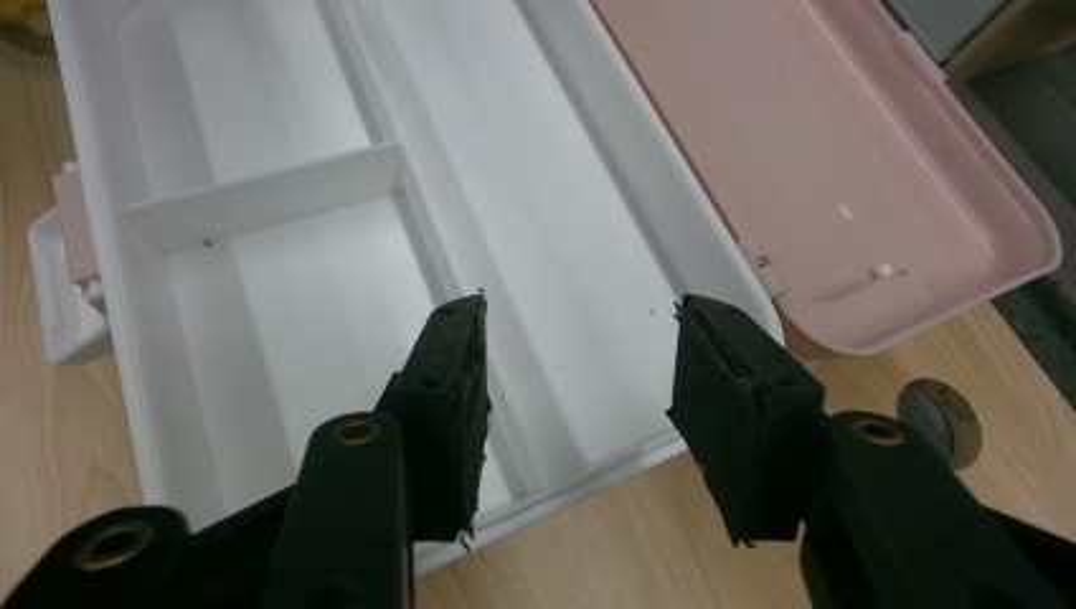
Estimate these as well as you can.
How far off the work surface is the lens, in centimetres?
26

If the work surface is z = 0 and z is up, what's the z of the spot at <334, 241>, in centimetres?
10

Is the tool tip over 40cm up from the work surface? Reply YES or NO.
NO.

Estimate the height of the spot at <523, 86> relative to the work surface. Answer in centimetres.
11

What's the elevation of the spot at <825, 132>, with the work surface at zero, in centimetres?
9

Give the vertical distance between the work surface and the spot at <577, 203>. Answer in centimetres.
10

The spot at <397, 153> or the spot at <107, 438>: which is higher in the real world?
spot at <397, 153>

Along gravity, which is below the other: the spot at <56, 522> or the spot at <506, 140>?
spot at <56, 522>

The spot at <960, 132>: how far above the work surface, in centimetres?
11

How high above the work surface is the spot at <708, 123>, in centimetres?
9

